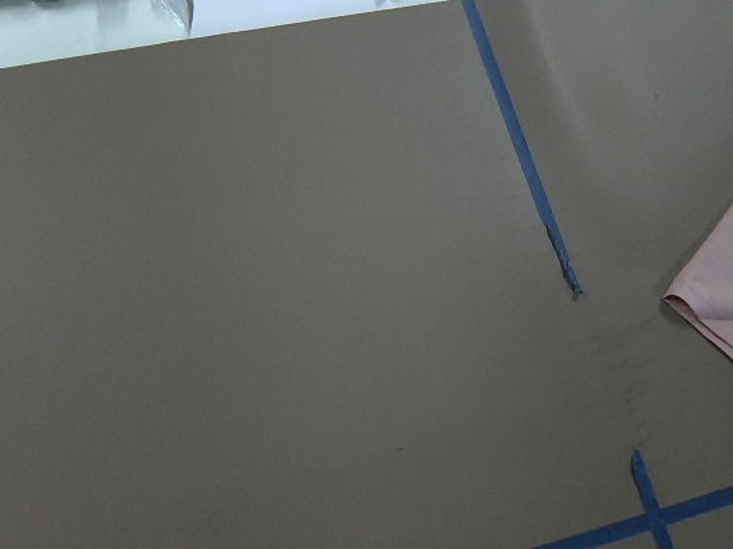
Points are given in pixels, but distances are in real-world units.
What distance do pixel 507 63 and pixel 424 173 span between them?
11.9 cm

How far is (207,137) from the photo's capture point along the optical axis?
17.34 inches

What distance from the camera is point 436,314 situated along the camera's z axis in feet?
1.366

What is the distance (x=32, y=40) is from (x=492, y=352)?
498 millimetres

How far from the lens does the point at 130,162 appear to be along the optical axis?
42.9 cm

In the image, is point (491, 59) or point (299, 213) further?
point (491, 59)

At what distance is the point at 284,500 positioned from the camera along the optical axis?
1.226 feet

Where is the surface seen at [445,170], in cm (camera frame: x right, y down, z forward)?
(5.7, -7.5, 44.9)

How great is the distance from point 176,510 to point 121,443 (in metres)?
0.052

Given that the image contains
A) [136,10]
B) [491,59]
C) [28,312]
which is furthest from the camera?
[136,10]

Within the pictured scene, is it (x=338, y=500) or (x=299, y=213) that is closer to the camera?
(x=338, y=500)

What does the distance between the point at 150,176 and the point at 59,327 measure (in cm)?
11.6

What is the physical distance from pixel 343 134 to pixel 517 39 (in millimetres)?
164

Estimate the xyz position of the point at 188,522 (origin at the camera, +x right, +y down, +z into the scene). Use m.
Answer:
(-0.104, 0.145, 0.366)

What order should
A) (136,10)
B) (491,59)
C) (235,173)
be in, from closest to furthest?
(235,173) → (491,59) → (136,10)

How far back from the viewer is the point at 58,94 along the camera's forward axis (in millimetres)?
440

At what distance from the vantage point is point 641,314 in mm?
429

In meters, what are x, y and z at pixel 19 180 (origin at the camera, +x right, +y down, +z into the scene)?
(-0.233, -0.064, 0.419)

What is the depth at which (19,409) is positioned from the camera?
0.376 m

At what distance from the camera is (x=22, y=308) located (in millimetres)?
394

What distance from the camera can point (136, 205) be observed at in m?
0.421

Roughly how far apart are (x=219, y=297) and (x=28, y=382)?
12.4 cm

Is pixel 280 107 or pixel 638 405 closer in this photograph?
pixel 638 405
